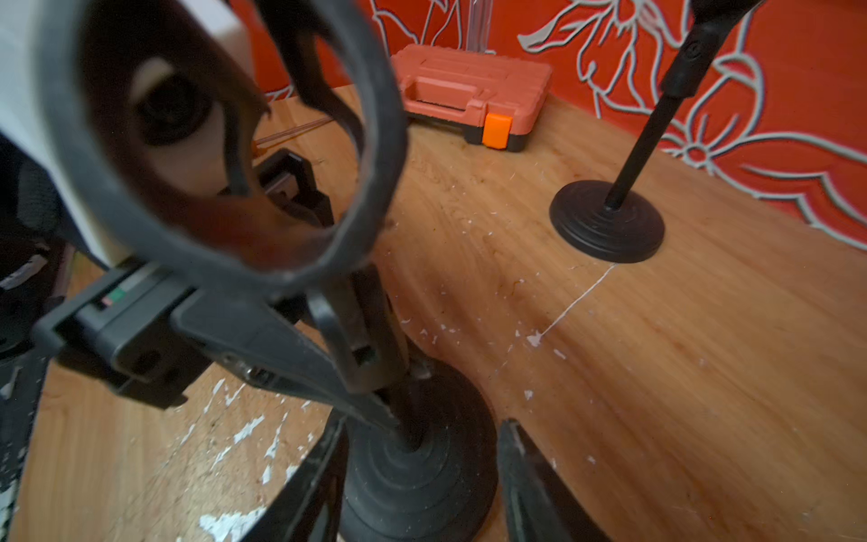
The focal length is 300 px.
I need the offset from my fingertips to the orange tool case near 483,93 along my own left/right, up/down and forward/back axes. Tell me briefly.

Travel 78 mm right, 98 mm up and 416 mm forward.

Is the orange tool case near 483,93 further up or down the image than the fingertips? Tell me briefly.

In the image, the orange tool case near 483,93 appears further up.

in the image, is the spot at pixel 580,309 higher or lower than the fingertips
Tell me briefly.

The spot at pixel 580,309 is higher in the image.

